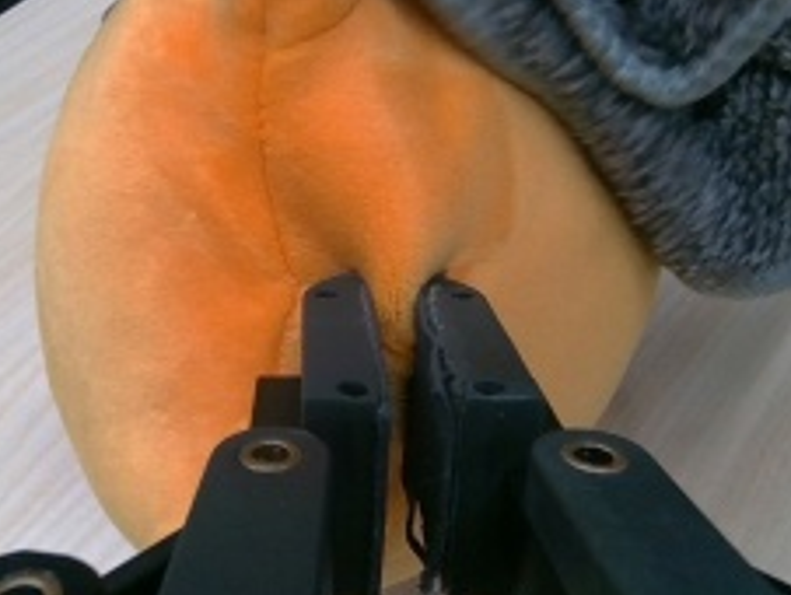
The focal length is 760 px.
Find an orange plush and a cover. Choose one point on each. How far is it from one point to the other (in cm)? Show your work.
Orange plush: at (176, 232), depth ≈ 10.9 cm
Cover: at (715, 92), depth ≈ 11.9 cm
Gap in the image plane ≈ 8.6 cm
Depth gap = 11.9 - 10.9 = 1.0 cm
Straight-line distance = √(gap in the image plane² + depth gap²) = √(8.6² + 1.0²) = 8.7 cm
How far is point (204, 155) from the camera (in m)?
0.12
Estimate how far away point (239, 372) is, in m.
0.11
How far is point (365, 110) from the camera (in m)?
0.12
